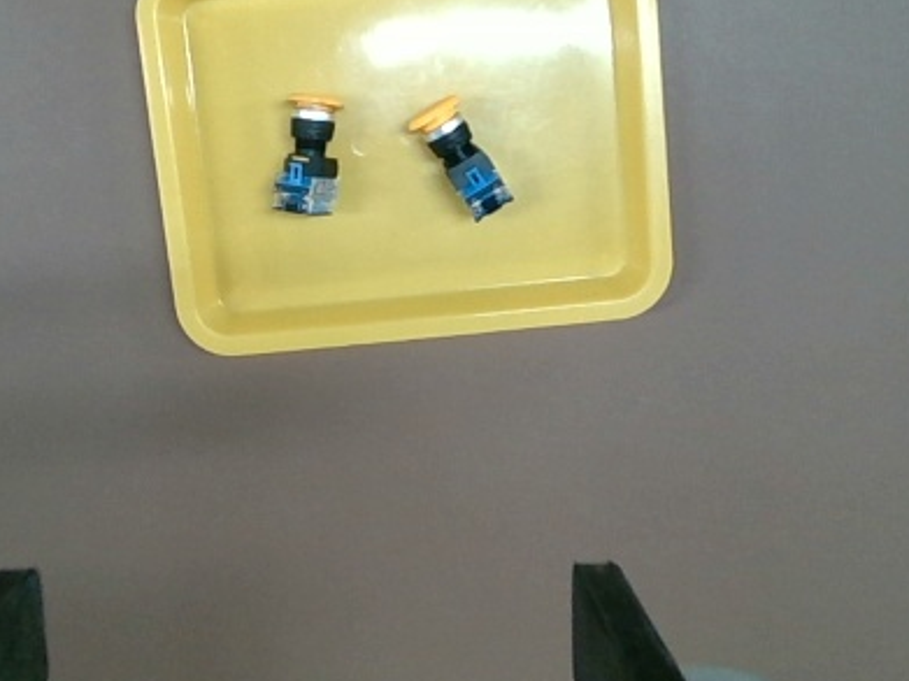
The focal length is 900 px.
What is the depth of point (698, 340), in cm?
62.2
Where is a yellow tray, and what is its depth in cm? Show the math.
Position in the image: (526, 17)
Edges: (155, 164), (661, 108)
Size in the image = sqrt((661 - 155)^2 + (164 - 108)^2) = 509 px
Actual size ≈ 33.4 cm
Depth = focal length * actual size / size in the image = 900 * 33.4 / 509 = 59.1 cm
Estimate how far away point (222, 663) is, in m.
0.68
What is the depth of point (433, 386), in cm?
63.7
